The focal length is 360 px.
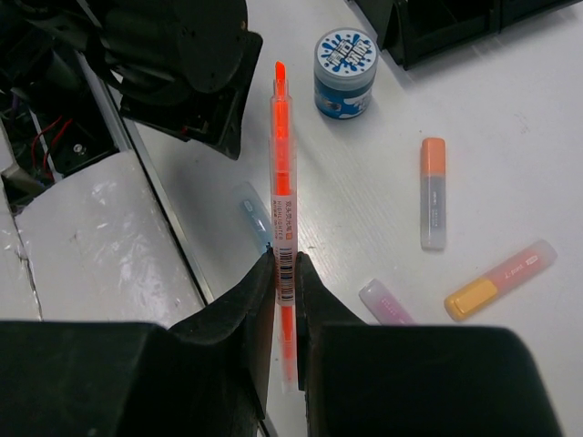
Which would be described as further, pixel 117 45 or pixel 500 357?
pixel 117 45

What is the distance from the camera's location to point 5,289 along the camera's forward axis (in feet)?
1.184

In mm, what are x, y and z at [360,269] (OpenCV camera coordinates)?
(60, 52, 351)

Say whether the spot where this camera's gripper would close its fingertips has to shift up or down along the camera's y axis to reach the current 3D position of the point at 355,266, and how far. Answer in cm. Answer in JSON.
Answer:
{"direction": "down", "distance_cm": 3.1}

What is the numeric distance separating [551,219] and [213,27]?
1.192 feet

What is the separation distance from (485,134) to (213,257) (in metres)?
0.322

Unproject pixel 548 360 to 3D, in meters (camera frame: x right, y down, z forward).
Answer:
(0.224, 0.130, 0.318)

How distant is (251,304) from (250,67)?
0.251m

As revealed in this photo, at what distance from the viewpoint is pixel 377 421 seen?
2.9cm

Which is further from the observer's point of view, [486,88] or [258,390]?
[486,88]

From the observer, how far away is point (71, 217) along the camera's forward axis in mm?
378

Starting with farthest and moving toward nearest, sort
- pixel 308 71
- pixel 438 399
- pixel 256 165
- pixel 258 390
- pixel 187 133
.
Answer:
pixel 308 71 > pixel 256 165 > pixel 187 133 > pixel 258 390 > pixel 438 399

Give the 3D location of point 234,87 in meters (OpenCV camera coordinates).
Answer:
(-0.052, -0.103, 0.285)

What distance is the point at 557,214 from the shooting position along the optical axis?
360 mm

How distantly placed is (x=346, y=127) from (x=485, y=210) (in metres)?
0.171

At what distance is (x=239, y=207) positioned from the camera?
0.375m

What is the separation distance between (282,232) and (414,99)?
1.102ft

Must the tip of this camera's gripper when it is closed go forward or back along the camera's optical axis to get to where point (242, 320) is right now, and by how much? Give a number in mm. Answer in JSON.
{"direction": "back", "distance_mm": 70}

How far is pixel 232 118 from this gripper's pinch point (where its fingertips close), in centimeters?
18.9

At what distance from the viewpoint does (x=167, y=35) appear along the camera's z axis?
161 mm

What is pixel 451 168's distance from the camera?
38.1 cm

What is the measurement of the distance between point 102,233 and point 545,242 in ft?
1.461

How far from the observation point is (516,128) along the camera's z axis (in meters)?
0.393

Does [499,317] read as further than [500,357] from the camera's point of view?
Yes

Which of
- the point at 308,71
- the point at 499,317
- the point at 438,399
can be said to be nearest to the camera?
the point at 438,399

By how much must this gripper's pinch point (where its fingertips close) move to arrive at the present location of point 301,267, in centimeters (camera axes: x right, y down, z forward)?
(0.6, -0.1, -2.6)

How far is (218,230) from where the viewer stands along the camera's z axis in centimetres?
37.1
